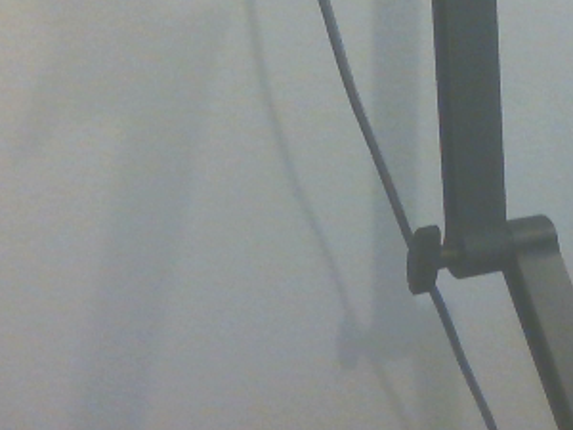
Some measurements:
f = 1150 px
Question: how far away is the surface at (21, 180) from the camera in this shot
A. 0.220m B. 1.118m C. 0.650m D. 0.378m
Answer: C. 0.650m

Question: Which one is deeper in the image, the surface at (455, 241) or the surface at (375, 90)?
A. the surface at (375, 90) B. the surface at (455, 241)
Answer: A. the surface at (375, 90)

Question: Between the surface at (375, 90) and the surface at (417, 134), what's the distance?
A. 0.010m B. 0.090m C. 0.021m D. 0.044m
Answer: D. 0.044m

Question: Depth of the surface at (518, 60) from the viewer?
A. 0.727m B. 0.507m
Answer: A. 0.727m

